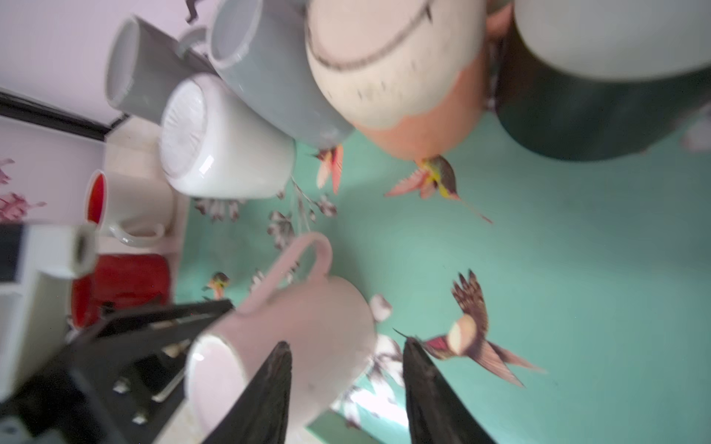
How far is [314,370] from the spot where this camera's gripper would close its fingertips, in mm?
57

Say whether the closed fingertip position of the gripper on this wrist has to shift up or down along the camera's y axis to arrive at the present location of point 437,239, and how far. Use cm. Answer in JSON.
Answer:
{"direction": "up", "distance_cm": 3.4}

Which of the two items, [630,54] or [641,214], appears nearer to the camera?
[630,54]

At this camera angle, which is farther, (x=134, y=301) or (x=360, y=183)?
(x=134, y=301)

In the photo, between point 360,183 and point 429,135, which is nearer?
point 429,135

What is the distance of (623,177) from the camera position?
13.1 cm

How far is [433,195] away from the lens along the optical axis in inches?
7.11

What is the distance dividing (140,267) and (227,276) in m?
0.15

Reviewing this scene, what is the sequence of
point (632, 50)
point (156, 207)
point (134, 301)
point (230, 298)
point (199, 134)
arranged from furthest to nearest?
point (156, 207) > point (134, 301) > point (230, 298) > point (199, 134) > point (632, 50)

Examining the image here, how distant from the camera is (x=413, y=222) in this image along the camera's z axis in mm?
186

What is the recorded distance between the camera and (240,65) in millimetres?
148

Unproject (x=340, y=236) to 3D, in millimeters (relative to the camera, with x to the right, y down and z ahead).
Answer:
(-5, 18, 219)

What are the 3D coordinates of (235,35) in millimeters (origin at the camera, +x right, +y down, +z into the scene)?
(-66, -99, 149)

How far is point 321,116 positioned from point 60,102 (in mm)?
683

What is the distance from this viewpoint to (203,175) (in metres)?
0.19

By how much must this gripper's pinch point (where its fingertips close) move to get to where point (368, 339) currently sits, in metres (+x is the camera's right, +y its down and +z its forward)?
(0.015, 0.036, 0.089)

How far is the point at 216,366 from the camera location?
130 millimetres

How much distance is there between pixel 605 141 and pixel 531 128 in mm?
30

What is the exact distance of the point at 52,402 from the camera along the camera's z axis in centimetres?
13.7

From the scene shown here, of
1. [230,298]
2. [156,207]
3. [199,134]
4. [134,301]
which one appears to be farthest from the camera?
[156,207]

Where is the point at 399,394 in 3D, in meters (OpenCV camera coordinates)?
(0.038, 0.121, 0.179)

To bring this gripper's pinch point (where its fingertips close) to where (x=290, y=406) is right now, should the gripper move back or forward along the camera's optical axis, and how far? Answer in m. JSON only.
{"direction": "forward", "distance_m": 0.029}

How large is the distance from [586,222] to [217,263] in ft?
1.13

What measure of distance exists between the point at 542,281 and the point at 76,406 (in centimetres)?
27.4

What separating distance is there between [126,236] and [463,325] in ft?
1.32

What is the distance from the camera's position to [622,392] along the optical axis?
4.87 inches

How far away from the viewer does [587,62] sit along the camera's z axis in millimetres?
84
